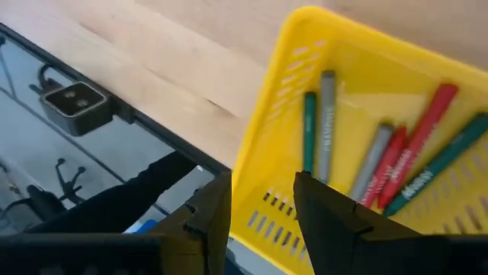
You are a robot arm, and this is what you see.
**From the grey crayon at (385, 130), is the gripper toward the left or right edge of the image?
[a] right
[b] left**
[b] left

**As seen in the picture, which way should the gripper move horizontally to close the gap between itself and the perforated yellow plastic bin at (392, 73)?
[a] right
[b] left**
[a] right

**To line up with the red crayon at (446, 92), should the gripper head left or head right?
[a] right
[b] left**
[a] right

